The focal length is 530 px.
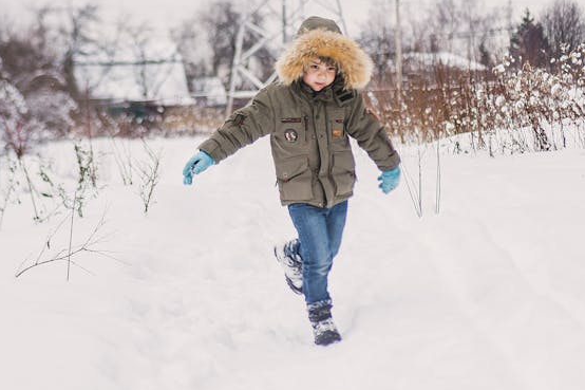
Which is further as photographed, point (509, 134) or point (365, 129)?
point (509, 134)

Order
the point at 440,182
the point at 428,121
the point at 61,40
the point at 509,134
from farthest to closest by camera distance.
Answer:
the point at 61,40 > the point at 428,121 > the point at 509,134 > the point at 440,182

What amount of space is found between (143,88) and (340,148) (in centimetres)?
4171

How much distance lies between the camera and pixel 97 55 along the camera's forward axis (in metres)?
39.9

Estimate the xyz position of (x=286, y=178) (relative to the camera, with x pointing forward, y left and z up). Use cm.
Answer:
(252, 3, 8)

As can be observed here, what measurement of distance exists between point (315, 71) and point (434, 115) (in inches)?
179

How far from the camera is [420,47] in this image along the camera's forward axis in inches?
269

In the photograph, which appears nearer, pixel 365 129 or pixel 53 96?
pixel 365 129

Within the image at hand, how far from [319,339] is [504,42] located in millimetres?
8465

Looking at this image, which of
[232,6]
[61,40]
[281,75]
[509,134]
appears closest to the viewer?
[281,75]

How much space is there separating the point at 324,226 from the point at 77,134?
12.5 metres

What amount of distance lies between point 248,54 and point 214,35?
3477 centimetres

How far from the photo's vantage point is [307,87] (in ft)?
8.22

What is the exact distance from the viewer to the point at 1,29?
2171 centimetres

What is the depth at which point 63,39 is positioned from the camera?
37.5 meters

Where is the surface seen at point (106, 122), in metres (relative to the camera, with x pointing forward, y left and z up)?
(8.67, 3.06, 1.20)

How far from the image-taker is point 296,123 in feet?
8.17

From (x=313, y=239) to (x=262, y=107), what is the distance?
679 millimetres

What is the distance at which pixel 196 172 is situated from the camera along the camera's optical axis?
2.44 metres

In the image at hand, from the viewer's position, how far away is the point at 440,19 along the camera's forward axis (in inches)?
1364

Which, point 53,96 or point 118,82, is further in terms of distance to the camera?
point 118,82

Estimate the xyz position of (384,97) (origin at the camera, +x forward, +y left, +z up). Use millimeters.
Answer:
(8337, -1465, 1540)

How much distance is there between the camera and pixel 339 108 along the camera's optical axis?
2.55 metres
